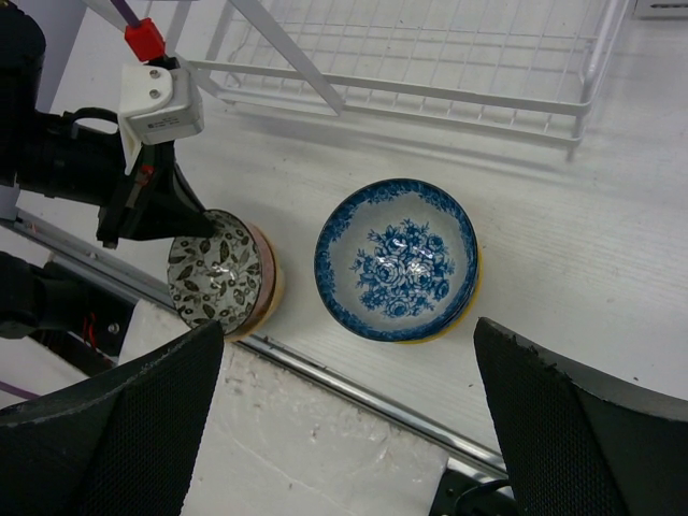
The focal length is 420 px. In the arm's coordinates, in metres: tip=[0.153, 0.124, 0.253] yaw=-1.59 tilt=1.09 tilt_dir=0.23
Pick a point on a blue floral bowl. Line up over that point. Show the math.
Blue floral bowl: pixel (398, 246)
Spot straight below the gripper: (440, 323)
Error right in the picture ~ -0.041 m
Error up in the picture ~ 0.061 m
Picture right, in the arm's axes = (cos(yaw), sin(yaw)) = (cos(-1.59), sin(-1.59)) = (-0.019, -1.000)
Picture up, in the arm's axes = (-sin(yaw), cos(yaw)) = (1.000, -0.019)
Move = error right * picture right + error up * picture up = -0.041 * (-0.019, -1.000) + 0.061 * (1.000, -0.019) = (0.062, 0.040) m
Target = tip + move = (0.153, 0.124) + (0.062, 0.040) = (0.215, 0.164) m
Distance to move = sqrt(0.062**2 + 0.040**2) = 0.074 m
Already lined up (within 0.02 m)? 0.074 >= 0.02, so no
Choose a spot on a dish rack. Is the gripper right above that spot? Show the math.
Dish rack: pixel (512, 69)
Spot straight below the gripper: (440, 323)
Error right in the picture ~ 0.049 m
Error up in the picture ~ 0.230 m
Picture right, in the arm's axes = (cos(yaw), sin(yaw)) = (cos(-1.59), sin(-1.59)) = (-0.019, -1.000)
Picture up, in the arm's axes = (-sin(yaw), cos(yaw)) = (1.000, -0.019)
Move = error right * picture right + error up * picture up = 0.049 * (-0.019, -1.000) + 0.230 * (1.000, -0.019) = (0.229, -0.053) m
Target = tip + move = (0.153, 0.124) + (0.229, -0.053) = (0.382, 0.071) m
Distance to move = sqrt(0.229**2 + (-0.053)**2) = 0.235 m
Lined up (within 0.02 m)? 0.235 >= 0.02, so no
